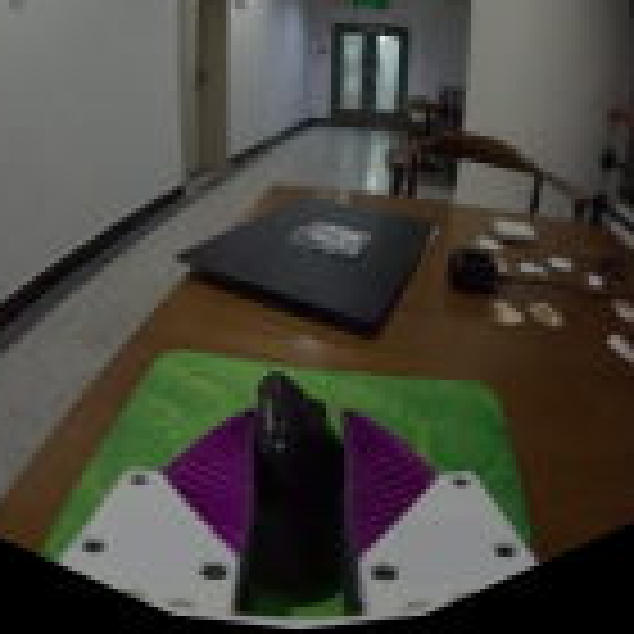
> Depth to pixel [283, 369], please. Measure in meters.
0.296 m
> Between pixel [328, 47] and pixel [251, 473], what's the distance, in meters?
6.892 m
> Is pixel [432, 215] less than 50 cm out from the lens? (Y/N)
N
